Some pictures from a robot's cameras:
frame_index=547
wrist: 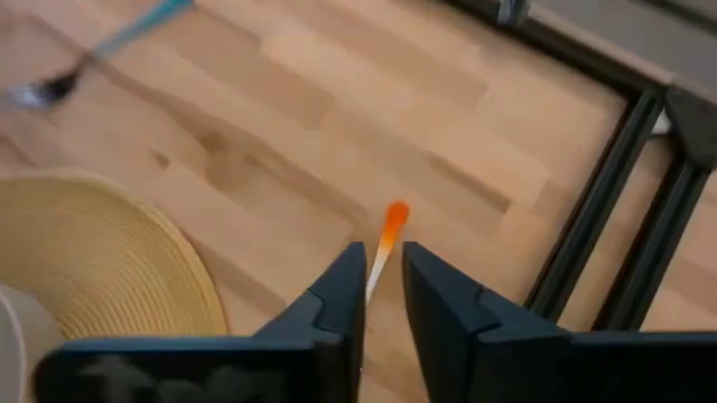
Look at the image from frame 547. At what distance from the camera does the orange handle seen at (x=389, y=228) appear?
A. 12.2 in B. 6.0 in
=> A.
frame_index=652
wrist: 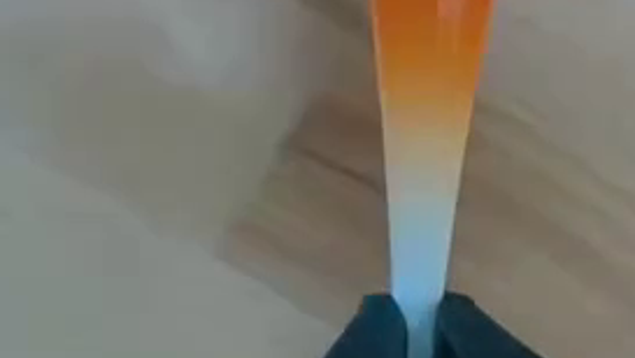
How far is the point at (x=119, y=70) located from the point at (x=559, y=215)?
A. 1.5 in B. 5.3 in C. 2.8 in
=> C.
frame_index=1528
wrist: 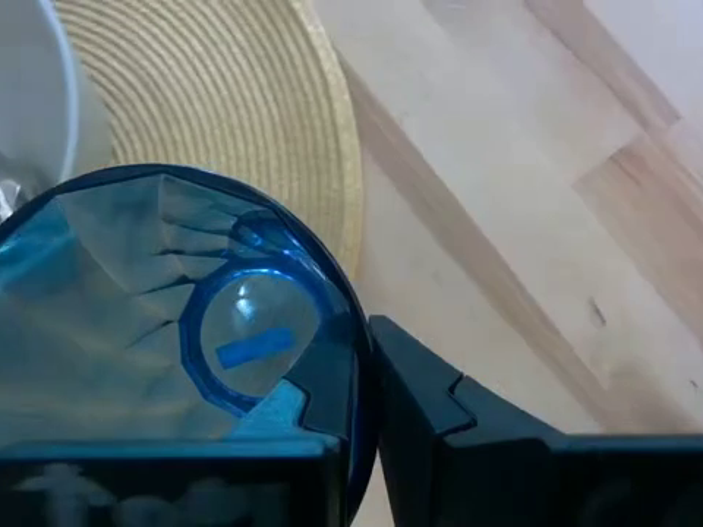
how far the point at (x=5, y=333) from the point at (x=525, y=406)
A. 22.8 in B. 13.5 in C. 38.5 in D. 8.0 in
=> D.
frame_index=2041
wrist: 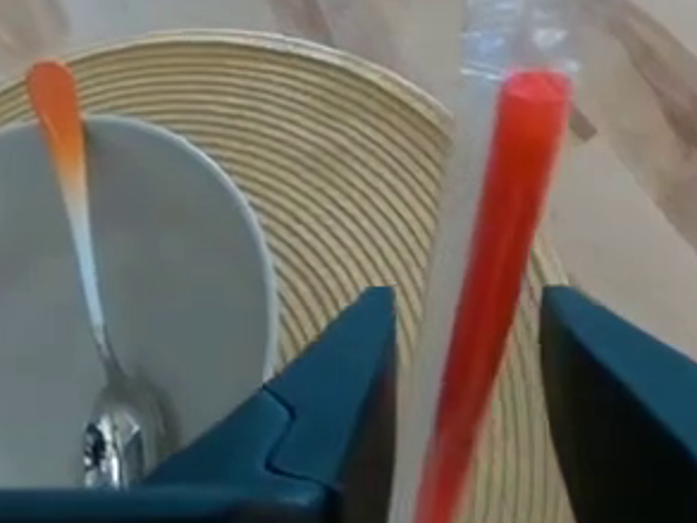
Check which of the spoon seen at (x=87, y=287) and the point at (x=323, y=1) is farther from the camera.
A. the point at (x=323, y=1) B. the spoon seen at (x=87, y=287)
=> A.
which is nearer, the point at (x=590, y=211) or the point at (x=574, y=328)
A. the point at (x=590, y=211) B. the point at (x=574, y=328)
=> B.
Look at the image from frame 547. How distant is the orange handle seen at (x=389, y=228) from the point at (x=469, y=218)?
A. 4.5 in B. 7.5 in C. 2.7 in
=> C.
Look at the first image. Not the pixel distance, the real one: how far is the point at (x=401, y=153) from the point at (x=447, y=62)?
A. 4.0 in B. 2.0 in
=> A.
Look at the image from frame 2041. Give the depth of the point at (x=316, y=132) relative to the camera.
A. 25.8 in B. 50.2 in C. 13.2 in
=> C.
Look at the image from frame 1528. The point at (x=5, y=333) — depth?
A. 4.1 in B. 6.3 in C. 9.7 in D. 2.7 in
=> A.
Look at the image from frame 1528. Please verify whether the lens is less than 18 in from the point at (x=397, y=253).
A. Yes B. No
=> A.
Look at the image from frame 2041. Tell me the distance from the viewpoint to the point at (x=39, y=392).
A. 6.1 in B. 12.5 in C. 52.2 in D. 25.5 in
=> B.
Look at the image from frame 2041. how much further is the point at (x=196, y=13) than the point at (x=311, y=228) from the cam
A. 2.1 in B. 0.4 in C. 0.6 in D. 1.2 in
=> A.
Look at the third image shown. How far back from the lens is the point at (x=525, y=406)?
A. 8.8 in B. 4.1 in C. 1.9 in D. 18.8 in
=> A.
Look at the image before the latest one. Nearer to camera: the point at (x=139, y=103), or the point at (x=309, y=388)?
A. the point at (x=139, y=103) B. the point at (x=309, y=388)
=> B.
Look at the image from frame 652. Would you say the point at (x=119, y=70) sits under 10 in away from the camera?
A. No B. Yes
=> B.
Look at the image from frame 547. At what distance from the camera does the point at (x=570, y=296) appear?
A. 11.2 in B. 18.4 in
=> A.
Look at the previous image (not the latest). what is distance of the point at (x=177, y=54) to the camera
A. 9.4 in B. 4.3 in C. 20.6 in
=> A.
